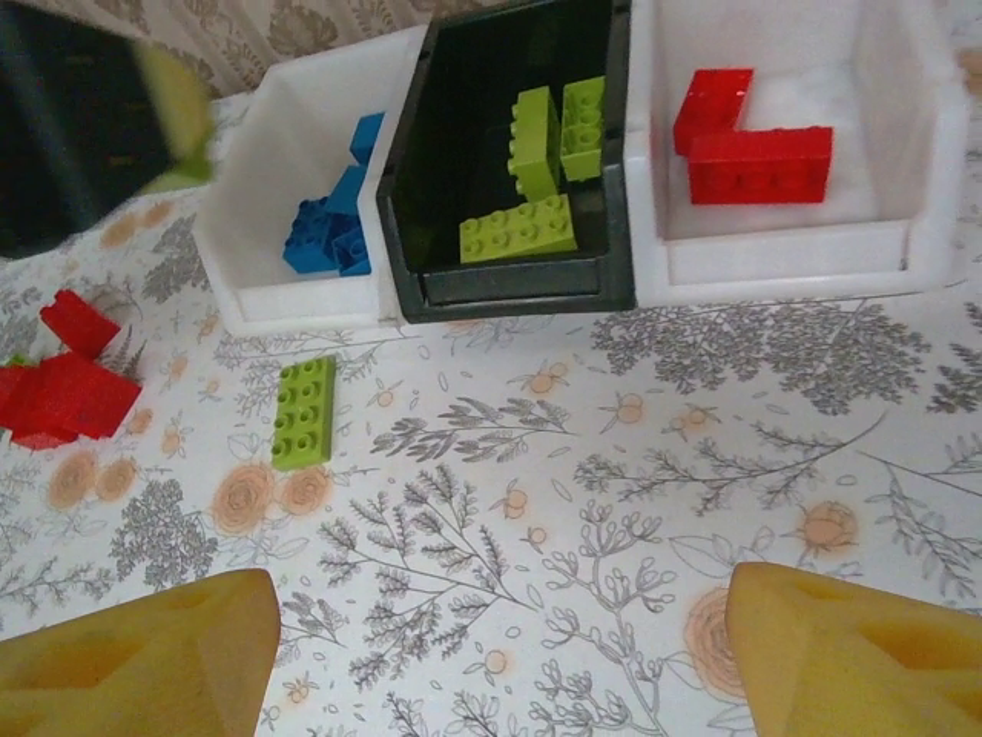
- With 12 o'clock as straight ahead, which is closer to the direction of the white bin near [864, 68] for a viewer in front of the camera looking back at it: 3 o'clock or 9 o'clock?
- 9 o'clock
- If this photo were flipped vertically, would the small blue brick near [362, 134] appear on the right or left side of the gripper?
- left
